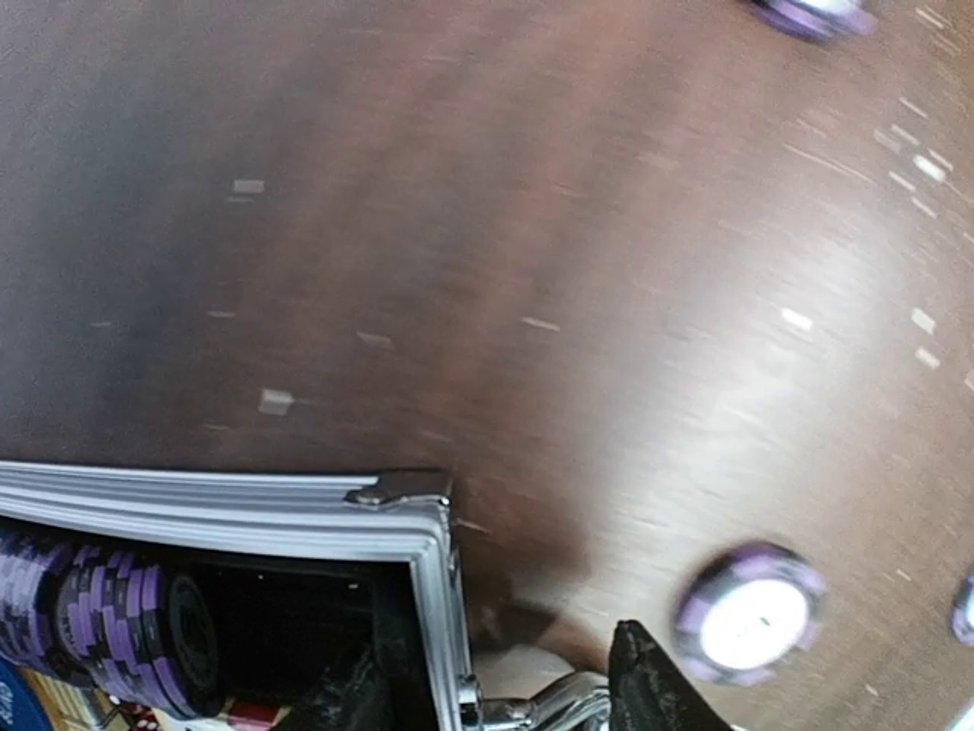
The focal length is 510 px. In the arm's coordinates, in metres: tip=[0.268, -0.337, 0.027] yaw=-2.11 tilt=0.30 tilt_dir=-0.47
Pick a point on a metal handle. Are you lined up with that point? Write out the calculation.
Metal handle: at (533, 708)
Spot straight below the gripper: (507, 597)
Gap right in the picture ~ 0.007 m
Gap up in the picture ~ -0.024 m
Picture right, in the arm's axes = (cos(yaw), sin(yaw)) = (cos(-2.11), sin(-2.11)) = (-0.513, -0.858)
Picture up, in the arm's axes = (-sin(yaw), cos(yaw)) = (0.858, -0.513)
Move = gap right * picture right + gap up * picture up = 0.007 * (-0.513, -0.858) + (-0.024) * (0.858, -0.513) = (-0.024, 0.006) m
Goal = tip + move = (0.268, -0.337) + (-0.024, 0.006) = (0.244, -0.331) m
Length of the move = sqrt((-0.024)**2 + 0.006**2) = 0.025 m
Lined up (within 0.02 m)? 0.025 >= 0.02, so no
